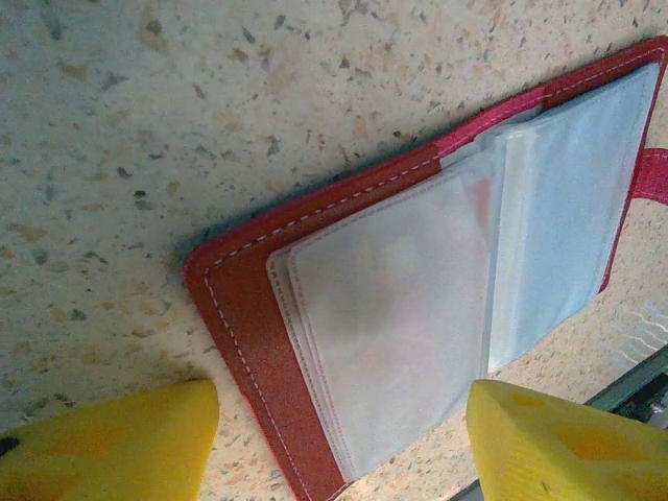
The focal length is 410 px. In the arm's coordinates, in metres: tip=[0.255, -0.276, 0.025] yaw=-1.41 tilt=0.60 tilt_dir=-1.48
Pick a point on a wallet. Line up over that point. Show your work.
Wallet: pixel (398, 303)
Where the gripper would land: (323, 379)
Gap right in the image: about 0.021 m
Gap up in the image: about 0.016 m
Image right, in the arm's axes = (cos(yaw), sin(yaw)) = (cos(-1.41), sin(-1.41)) = (0.160, -0.987)
Image up, in the arm's axes = (-sin(yaw), cos(yaw)) = (0.987, 0.160)
Move = gap right * image right + gap up * image up = 0.021 * (0.160, -0.987) + 0.016 * (0.987, 0.160) = (0.019, -0.018) m
New position = tip + move = (0.255, -0.276) + (0.019, -0.018) = (0.274, -0.294) m
Length of the move = sqrt(0.019^2 + (-0.018)^2) = 0.026 m
Already lined up (within 0.02 m)? 0.026 >= 0.02, so no
